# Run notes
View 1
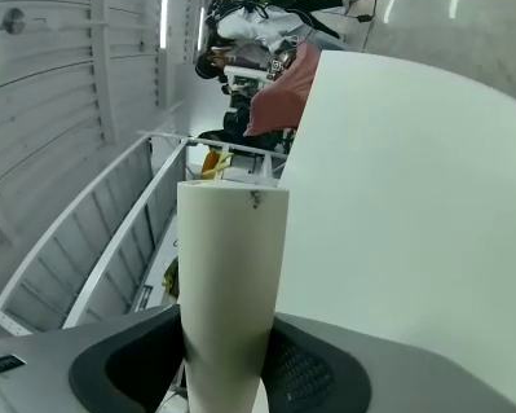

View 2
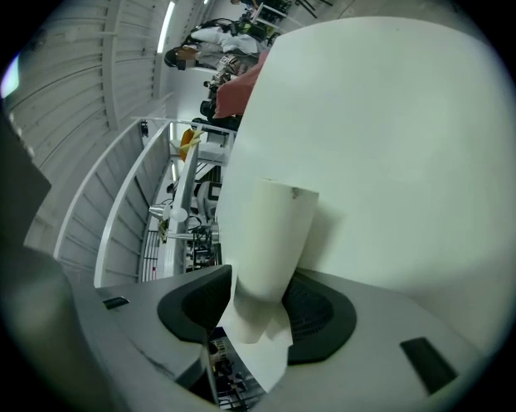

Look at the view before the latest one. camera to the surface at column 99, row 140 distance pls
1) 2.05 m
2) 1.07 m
1
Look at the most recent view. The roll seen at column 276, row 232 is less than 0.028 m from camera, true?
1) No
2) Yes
1
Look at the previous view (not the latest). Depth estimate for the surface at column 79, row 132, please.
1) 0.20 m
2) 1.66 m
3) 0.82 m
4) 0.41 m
2
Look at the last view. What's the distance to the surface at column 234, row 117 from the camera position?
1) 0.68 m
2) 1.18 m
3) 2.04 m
3
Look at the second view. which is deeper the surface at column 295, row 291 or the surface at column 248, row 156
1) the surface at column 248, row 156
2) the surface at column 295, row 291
1
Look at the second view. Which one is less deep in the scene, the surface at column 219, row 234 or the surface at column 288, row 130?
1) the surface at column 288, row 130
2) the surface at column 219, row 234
1
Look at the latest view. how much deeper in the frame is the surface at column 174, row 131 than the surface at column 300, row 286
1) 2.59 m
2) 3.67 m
2
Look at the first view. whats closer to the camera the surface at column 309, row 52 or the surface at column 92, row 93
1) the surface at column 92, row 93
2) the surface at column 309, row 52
2
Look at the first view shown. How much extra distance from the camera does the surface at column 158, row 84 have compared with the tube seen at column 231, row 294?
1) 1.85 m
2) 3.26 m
2
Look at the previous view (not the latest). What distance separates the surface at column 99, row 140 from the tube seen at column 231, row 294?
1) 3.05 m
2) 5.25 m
1
